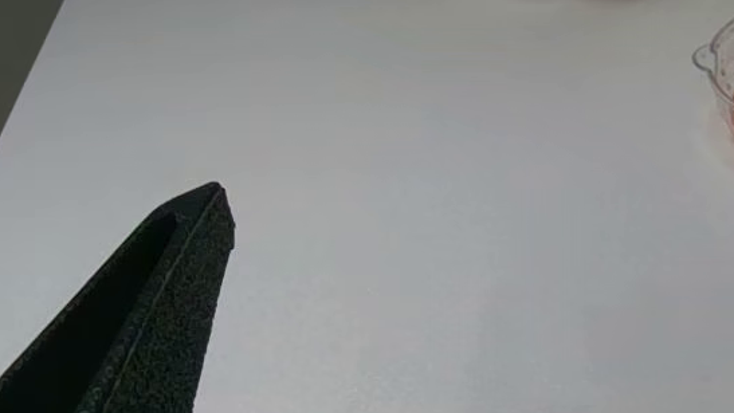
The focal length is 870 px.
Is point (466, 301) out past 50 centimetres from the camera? nope
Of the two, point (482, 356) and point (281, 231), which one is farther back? point (281, 231)
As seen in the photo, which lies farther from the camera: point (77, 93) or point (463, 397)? point (77, 93)
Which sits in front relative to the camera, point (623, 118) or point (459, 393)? point (459, 393)
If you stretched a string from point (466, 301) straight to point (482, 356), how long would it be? 2.9 centimetres
